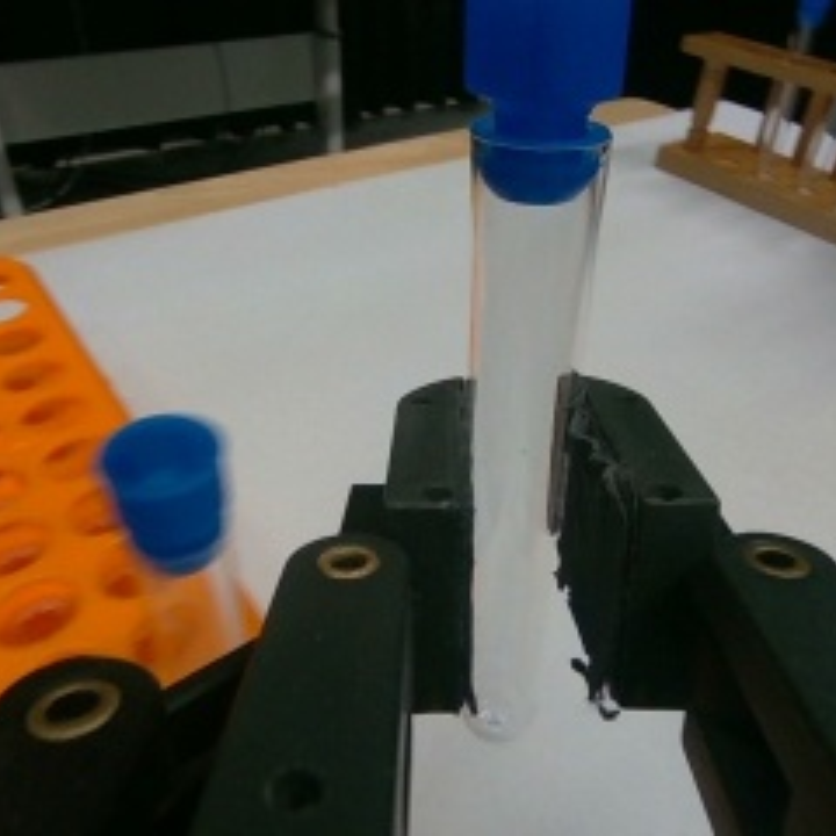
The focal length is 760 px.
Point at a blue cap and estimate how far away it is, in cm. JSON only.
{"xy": [161, 454], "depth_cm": 10.1}
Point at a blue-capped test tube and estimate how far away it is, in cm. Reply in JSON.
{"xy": [562, 71], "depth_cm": 6.4}
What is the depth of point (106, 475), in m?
0.10
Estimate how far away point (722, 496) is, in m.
0.28
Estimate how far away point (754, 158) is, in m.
0.52
